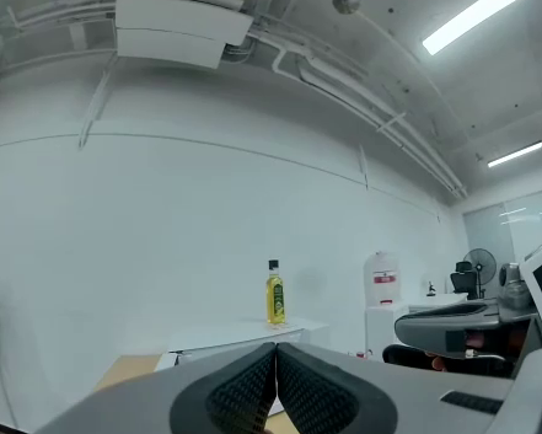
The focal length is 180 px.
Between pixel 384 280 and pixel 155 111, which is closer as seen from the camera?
pixel 155 111

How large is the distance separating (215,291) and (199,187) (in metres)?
0.661

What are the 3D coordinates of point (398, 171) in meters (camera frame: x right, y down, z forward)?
(1.982, -0.779, 2.607)

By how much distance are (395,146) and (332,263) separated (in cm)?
273.3

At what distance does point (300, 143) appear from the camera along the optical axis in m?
1.740

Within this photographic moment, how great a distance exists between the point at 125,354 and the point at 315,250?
4.626 ft

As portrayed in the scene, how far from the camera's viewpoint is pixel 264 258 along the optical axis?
46.77 inches

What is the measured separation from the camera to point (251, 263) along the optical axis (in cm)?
113.7

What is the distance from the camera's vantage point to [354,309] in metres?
1.385

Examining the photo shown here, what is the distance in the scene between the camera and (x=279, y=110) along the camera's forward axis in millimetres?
1795

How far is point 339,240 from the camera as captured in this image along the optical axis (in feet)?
5.085

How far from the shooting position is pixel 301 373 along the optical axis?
0.223 feet

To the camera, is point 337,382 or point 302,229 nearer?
point 337,382

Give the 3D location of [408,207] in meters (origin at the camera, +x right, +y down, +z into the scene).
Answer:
(2.029, -0.216, 2.414)

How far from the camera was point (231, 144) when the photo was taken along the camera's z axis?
1.389 meters

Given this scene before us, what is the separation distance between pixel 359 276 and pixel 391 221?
0.979m

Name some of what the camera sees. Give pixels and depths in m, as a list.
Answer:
- yellow oil bottle (274, 295): 0.534 m

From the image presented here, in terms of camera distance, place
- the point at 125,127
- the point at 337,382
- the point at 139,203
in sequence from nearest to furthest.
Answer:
the point at 337,382, the point at 139,203, the point at 125,127
